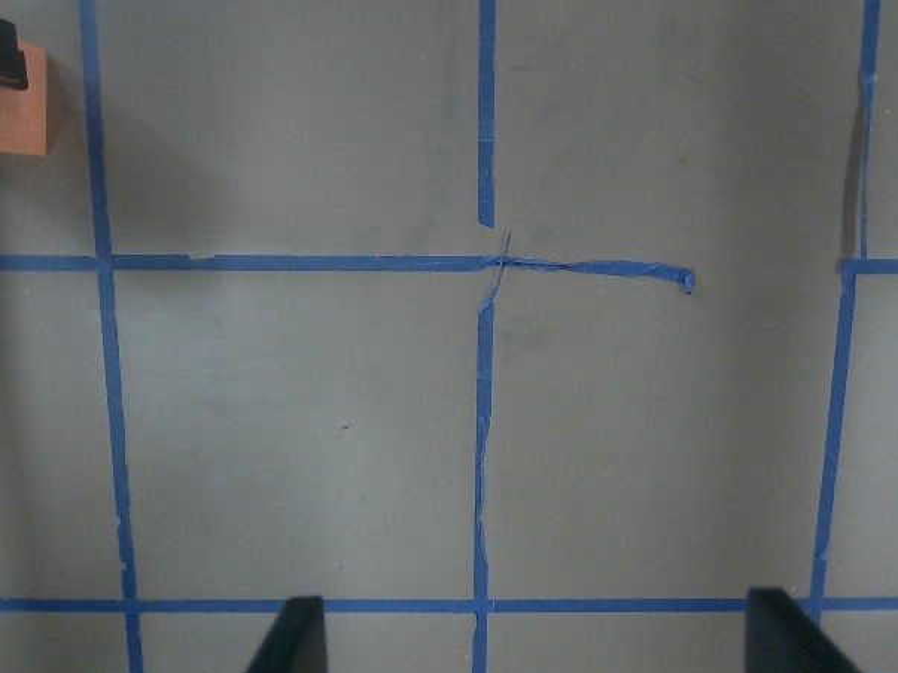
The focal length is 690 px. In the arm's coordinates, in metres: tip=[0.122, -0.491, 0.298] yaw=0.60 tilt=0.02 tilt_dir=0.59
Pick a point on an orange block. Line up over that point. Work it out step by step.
Orange block: pixel (21, 107)
Going straight down, the gripper lands at: (491, 397)
Gap right in the picture ≈ -0.275 m
Gap up in the picture ≈ 0.187 m
Picture right, in the arm's axes = (cos(yaw), sin(yaw)) = (cos(0.60), sin(0.60)) = (0.825, 0.565)
Picture up, in the arm's axes = (-sin(yaw), cos(yaw)) = (-0.565, 0.825)
Move = gap right × picture right + gap up × picture up = -0.275 × (0.825, 0.565) + 0.187 × (-0.565, 0.825) = (-0.333, -0.001) m
Target = tip + move = (0.122, -0.491) + (-0.333, -0.001) = (-0.211, -0.492) m
Length of the move = √((-0.333)² + (-0.001)²) = 0.333 m
Lined up to begin with (within 0.02 m)? 0.333 ≥ 0.02, so no
